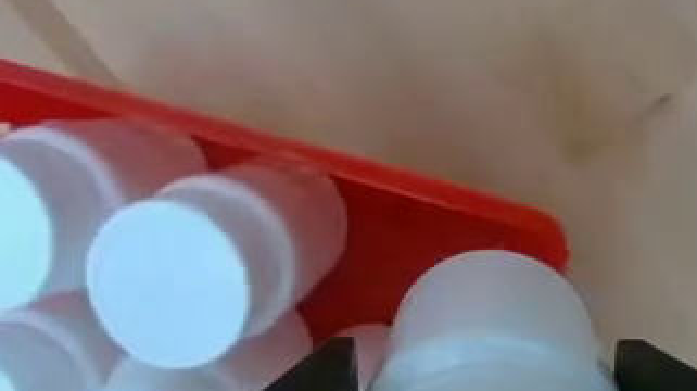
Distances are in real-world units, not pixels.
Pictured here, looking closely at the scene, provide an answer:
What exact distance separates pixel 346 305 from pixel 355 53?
7.0cm

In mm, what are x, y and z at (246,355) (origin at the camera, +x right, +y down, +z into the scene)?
(-23, 36, 161)

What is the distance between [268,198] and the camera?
154mm

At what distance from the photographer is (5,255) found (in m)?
0.145

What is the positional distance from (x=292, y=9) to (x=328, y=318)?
87 millimetres

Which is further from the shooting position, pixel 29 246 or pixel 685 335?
pixel 685 335

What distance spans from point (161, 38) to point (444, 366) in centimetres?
15.7

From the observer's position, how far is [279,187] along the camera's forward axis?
161mm

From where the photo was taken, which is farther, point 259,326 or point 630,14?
point 630,14

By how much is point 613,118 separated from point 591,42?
21 mm

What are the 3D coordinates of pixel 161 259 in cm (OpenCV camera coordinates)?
(-3.6, 1.3, 14.0)

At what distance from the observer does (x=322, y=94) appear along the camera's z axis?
20.3 centimetres

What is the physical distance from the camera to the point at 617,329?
0.626 ft

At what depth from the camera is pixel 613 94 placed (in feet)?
0.598

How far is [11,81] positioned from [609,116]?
0.144 meters

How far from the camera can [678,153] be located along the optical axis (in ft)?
0.590

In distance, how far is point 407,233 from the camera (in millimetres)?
191

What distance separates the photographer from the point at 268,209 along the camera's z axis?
150mm

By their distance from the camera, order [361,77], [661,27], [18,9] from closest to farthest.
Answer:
1. [661,27]
2. [361,77]
3. [18,9]

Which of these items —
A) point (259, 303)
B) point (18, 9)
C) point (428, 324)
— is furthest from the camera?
point (18, 9)

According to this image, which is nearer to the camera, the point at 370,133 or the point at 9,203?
the point at 9,203

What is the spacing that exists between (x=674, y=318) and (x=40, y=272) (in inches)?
6.22

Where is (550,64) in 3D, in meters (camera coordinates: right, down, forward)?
(0.054, -0.035, 0.186)
